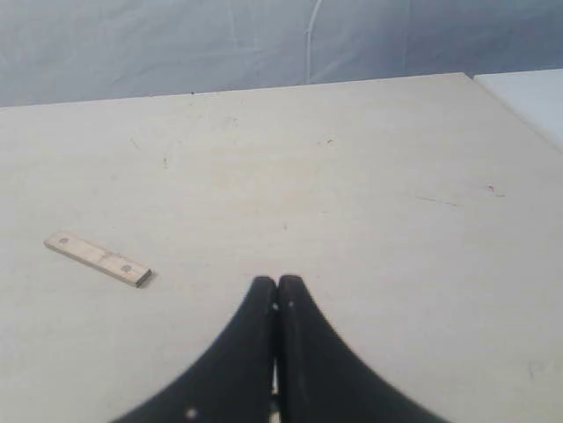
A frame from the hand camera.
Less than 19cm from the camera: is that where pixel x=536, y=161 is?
no

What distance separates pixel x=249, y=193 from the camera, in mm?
roughly 423mm

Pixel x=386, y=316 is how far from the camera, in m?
roughly 0.308m

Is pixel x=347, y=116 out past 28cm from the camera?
yes

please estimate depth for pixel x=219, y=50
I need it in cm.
roughly 68.7cm

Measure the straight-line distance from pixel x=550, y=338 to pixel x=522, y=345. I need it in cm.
roughly 2.1cm

